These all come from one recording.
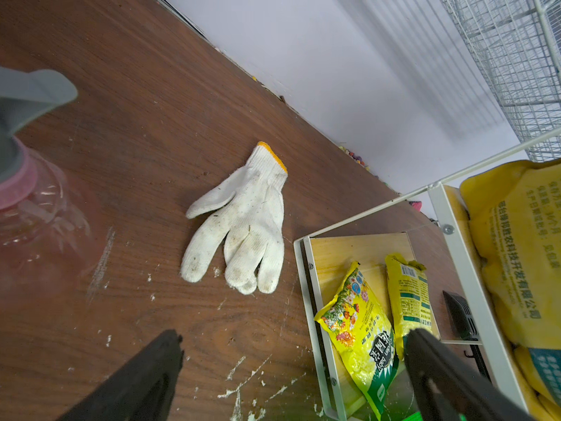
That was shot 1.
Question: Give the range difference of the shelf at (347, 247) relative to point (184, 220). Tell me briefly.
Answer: Roughly 9.7 cm farther from the camera.

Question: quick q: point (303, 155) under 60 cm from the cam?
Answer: Yes.

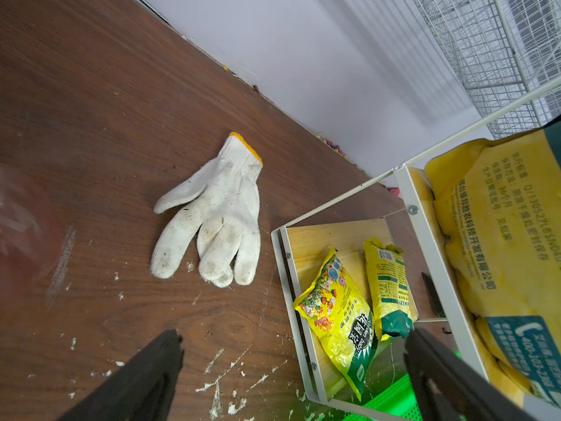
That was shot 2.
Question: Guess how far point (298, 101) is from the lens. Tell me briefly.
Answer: Roughly 48.1 cm.

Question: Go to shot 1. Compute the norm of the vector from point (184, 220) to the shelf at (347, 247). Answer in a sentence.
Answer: I'd say 23.7 cm.

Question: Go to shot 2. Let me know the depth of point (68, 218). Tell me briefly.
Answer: Maybe 21.6 cm.

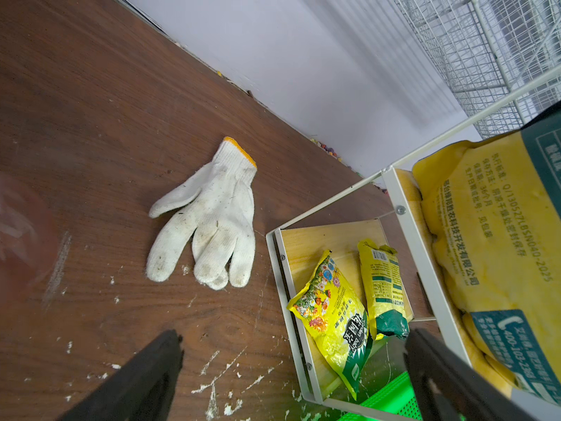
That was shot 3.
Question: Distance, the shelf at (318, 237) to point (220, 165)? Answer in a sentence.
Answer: That's roughly 17.8 cm.

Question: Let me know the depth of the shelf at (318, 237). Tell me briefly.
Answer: Looks like 37.2 cm.

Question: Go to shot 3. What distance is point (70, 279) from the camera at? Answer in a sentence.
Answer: It's 21.0 cm away.

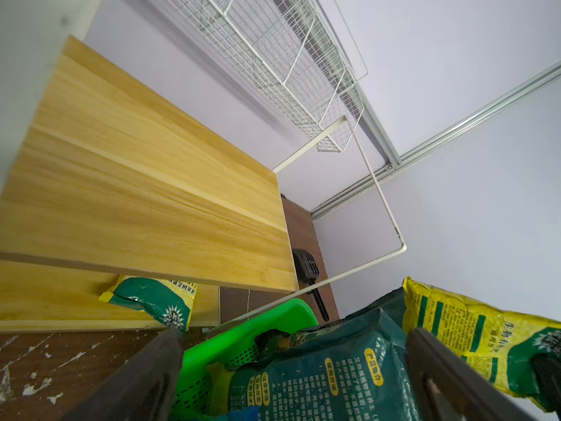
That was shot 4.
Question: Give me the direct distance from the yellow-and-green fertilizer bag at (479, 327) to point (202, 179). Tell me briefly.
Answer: 29.7 cm or so.

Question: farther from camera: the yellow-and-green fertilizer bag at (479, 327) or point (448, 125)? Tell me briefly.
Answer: Point (448, 125).

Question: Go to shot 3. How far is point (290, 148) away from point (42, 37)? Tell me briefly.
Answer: ~34.4 cm

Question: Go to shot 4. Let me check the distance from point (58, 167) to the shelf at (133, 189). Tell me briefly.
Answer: Roughly 4.7 cm.

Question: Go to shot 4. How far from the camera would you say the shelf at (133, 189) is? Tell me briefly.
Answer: Roughly 20.2 cm from the viewpoint.

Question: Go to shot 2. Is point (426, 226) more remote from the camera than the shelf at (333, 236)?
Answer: No.

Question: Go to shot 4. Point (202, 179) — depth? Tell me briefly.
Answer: Depth: 27.2 cm.

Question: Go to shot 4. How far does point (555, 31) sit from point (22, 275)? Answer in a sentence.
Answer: It's about 113.3 cm.

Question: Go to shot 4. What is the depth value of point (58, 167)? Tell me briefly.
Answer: Maybe 16.7 cm.

